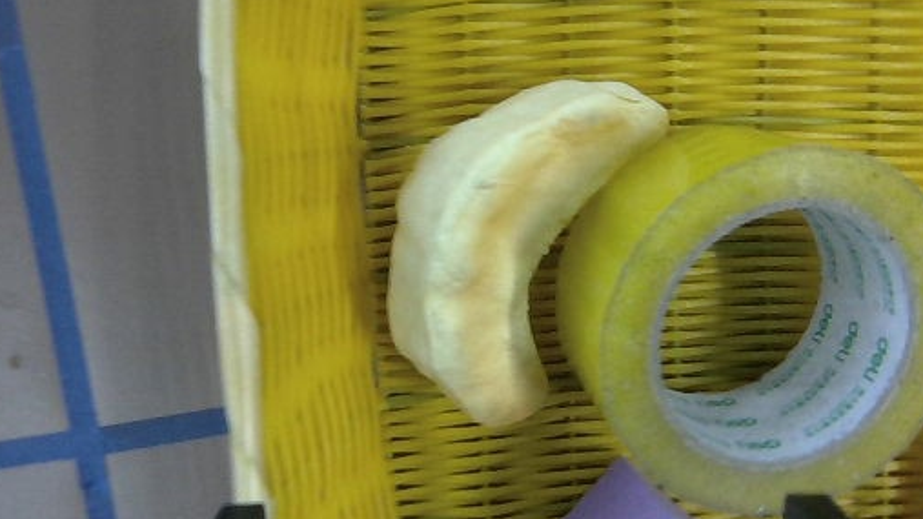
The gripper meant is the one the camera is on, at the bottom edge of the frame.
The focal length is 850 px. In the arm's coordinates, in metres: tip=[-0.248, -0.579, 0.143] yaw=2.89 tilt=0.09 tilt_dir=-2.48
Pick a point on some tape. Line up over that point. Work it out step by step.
Tape: at (814, 427)
Where the gripper would land: (480, 389)
Gap right in the image ≈ 0.104 m
Gap up in the image ≈ -0.016 m
Image right, in the arm's axes = (cos(yaw), sin(yaw)) = (cos(2.89), sin(2.89)) = (-0.969, 0.249)
Image up, in the arm's axes = (-sin(yaw), cos(yaw)) = (-0.249, -0.969)
Move = gap right · image right + gap up · image up = 0.104 · (-0.969, 0.249) + (-0.016) · (-0.249, -0.969) = (-0.097, 0.041) m
Goal = tip + move = (-0.248, -0.579) + (-0.097, 0.041) = (-0.345, -0.538) m
Distance to move = √((-0.097)² + 0.041²) = 0.105 m
Lined up before moving (within 0.02 m)? 0.105 ≥ 0.02, so no
